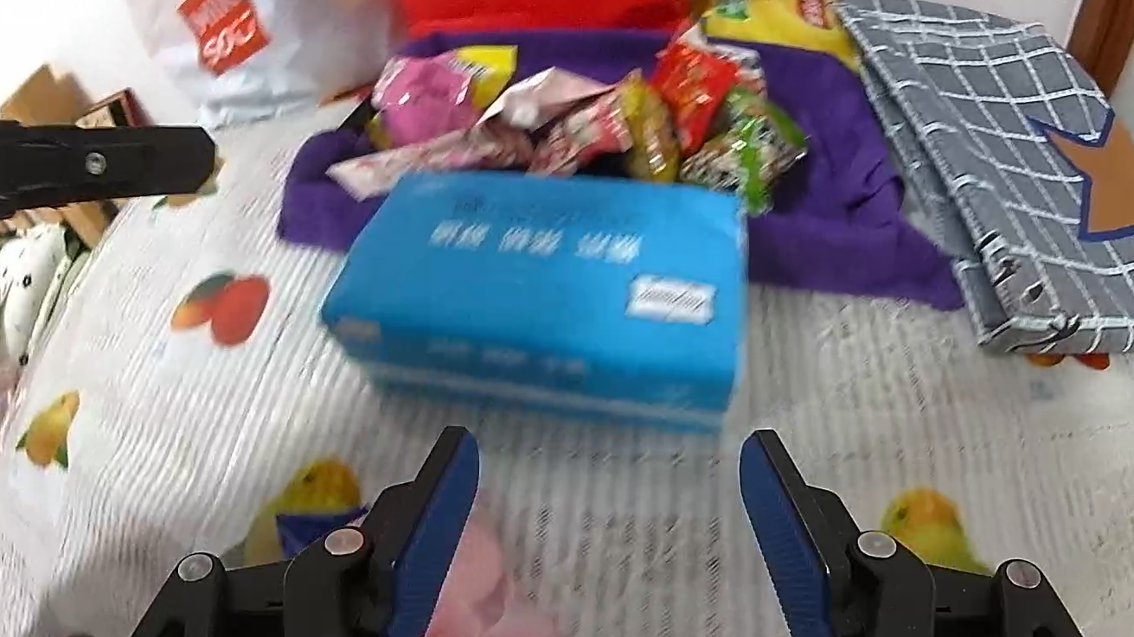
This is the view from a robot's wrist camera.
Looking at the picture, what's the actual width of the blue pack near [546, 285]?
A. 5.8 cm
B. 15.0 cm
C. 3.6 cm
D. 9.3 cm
D.

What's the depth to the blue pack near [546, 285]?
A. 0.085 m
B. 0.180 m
B.

